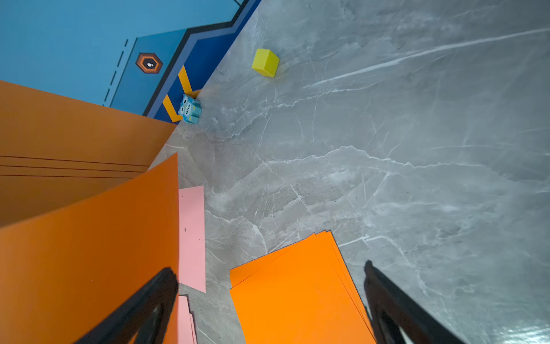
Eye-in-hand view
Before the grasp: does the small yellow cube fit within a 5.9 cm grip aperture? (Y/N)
Y.
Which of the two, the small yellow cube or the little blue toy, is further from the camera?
The farther one is the little blue toy.
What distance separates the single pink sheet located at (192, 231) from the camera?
44.8 cm or so.
